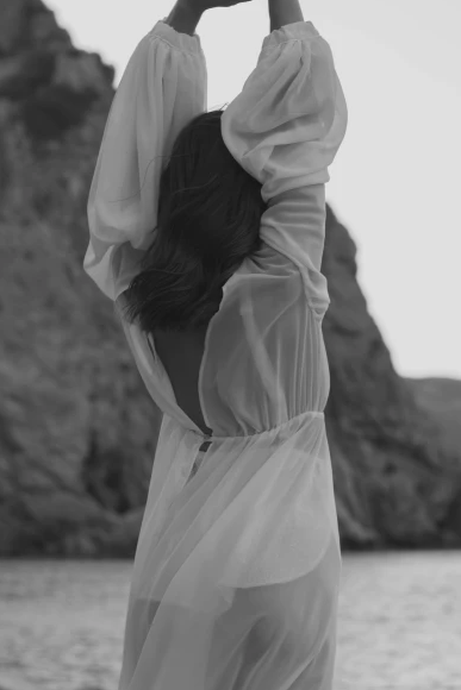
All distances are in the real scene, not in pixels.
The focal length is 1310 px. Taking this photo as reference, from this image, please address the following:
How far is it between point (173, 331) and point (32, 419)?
49.4 meters

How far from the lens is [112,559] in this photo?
4564 centimetres

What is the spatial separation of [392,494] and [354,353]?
9878mm

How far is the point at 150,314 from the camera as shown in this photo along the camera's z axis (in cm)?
287

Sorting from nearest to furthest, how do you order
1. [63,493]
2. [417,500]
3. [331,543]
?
[331,543], [63,493], [417,500]

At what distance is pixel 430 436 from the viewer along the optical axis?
77.5 m

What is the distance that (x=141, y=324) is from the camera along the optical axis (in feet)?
9.62

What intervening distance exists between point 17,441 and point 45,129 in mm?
29425

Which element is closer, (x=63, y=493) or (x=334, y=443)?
(x=63, y=493)

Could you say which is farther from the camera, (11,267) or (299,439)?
(11,267)

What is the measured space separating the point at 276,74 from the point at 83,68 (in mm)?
75612

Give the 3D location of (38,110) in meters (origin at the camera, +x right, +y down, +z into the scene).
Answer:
(-11.01, -13.50, 75.13)

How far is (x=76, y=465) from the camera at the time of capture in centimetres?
5155

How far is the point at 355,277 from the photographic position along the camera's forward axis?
7991cm

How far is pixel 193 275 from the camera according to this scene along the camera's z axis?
2.79 meters

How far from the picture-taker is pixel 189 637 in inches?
106

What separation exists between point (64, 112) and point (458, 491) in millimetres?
30638

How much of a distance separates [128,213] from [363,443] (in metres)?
70.8

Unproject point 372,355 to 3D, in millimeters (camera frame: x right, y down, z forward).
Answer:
(8360, 597, 77170)

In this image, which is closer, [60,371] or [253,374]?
[253,374]

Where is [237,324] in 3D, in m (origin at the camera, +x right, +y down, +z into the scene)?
(0.02, -0.04, 2.78)

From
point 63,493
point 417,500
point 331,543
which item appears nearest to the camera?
point 331,543

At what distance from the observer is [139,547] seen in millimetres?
2948
